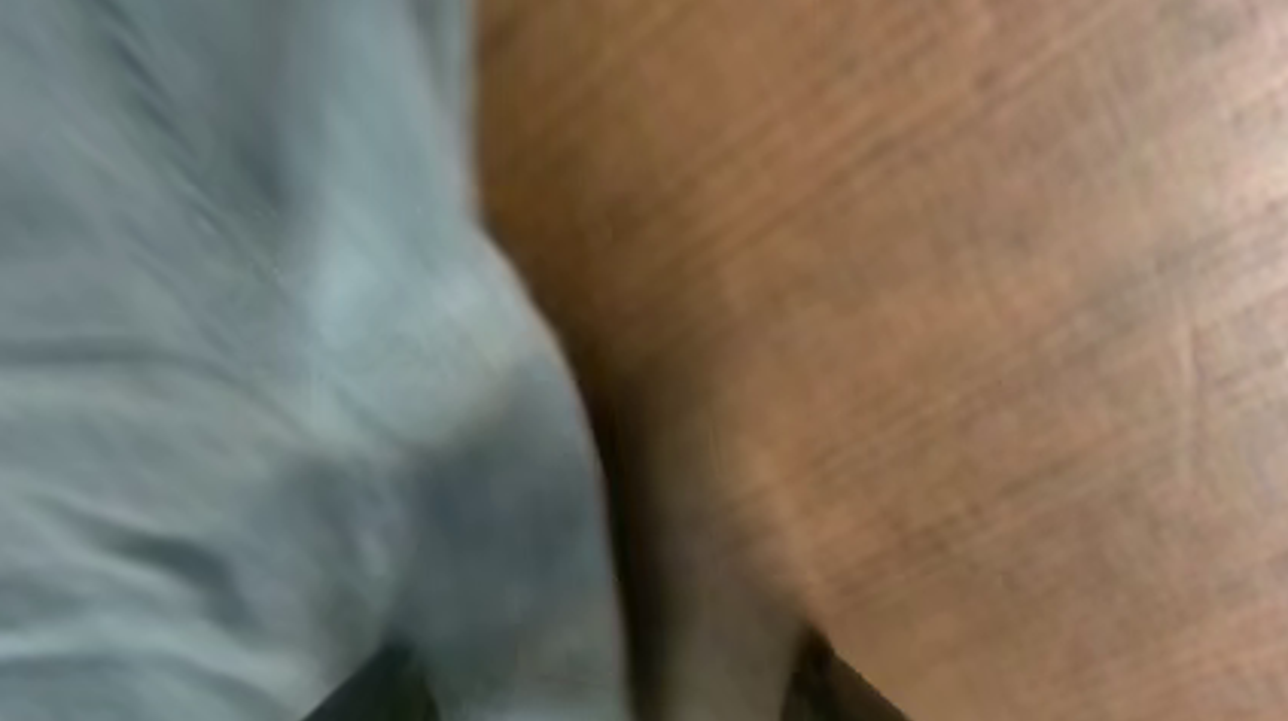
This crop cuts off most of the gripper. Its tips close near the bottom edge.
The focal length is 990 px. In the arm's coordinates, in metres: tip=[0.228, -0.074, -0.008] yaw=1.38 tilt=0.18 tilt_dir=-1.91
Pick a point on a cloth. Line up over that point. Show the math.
Cloth: pixel (114, 430)
Going straight down, the gripper lands at: (603, 693)
Error right in the image ≈ -0.046 m
Error up in the image ≈ 0.026 m
Image right, in the arm's axes = (cos(yaw), sin(yaw)) = (cos(1.38), sin(1.38)) = (0.190, 0.982)
Image up, in the arm's axes = (-sin(yaw), cos(yaw)) = (-0.982, 0.190)
Move = error right × image right + error up × image up = -0.046 × (0.190, 0.982) + 0.026 × (-0.982, 0.190) = (-0.034, -0.040) m
New position = tip + move = (0.228, -0.074) + (-0.034, -0.040) = (0.194, -0.114) m
Distance to move = √((-0.034)² + (-0.040)²) = 0.052 m
Lined up before moving (within 0.02 m)? 0.052 ≥ 0.02, so no
